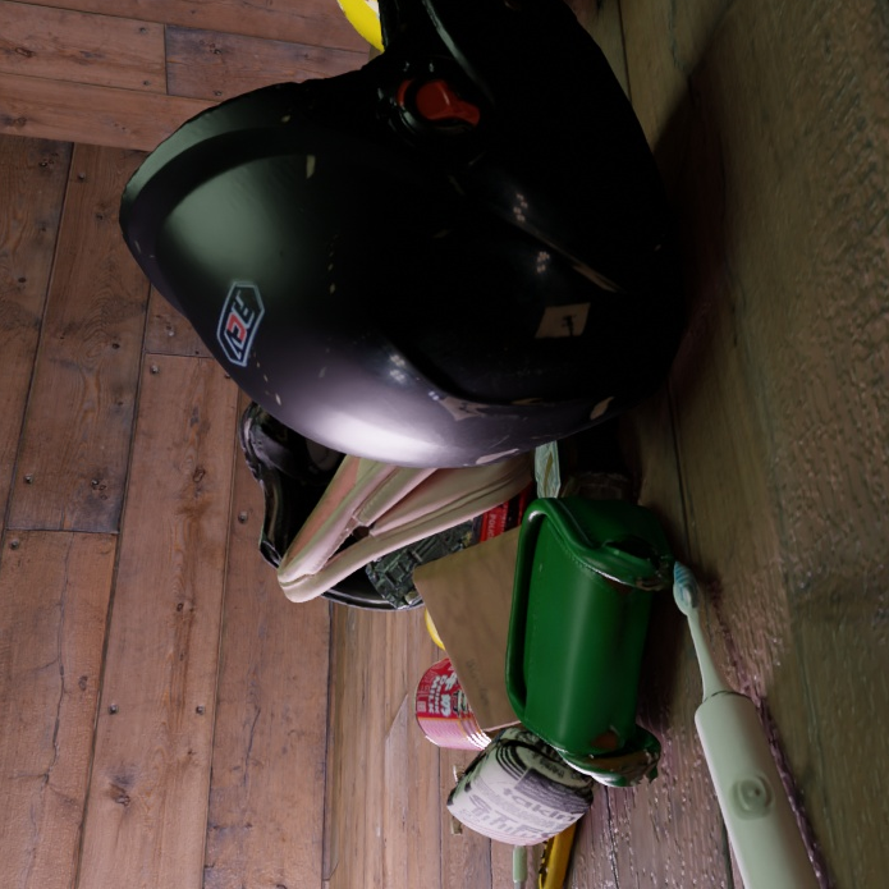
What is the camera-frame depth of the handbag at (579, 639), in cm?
60.6
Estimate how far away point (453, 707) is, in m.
0.797
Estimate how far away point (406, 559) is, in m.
0.942
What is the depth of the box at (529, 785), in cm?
67.9
